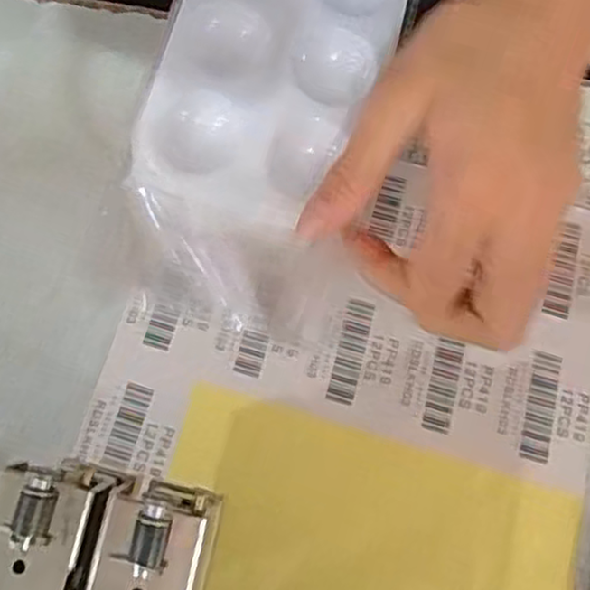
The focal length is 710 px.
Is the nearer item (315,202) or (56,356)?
(315,202)

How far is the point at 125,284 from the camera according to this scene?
12.21 inches

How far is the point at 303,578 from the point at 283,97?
18.3cm

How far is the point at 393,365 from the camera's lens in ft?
1.01

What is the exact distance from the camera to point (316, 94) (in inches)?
10.40

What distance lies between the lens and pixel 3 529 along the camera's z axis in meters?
0.18

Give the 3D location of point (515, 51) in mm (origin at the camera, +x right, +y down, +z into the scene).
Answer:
(71, -79, 221)

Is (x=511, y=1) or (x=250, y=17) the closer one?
(x=511, y=1)

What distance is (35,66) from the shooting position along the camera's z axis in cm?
33.2

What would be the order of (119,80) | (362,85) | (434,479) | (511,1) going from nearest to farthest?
1. (511,1)
2. (362,85)
3. (434,479)
4. (119,80)

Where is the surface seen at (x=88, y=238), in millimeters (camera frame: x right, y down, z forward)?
(-91, -26, 313)

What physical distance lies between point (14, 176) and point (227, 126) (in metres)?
0.12

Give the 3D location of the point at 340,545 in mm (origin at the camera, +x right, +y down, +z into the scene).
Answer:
(17, 94, 296)

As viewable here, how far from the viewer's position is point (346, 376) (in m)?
0.31

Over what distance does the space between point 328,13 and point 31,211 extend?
15.8cm

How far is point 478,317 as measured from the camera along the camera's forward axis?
0.805 feet

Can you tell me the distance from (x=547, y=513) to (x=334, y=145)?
0.544 feet

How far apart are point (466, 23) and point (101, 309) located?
188 millimetres

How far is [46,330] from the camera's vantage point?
0.30 m

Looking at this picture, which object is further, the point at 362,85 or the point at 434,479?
the point at 434,479

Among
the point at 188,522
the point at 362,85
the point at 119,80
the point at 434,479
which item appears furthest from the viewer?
the point at 119,80

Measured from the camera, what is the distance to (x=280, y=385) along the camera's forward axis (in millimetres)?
307

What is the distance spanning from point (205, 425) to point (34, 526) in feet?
0.41
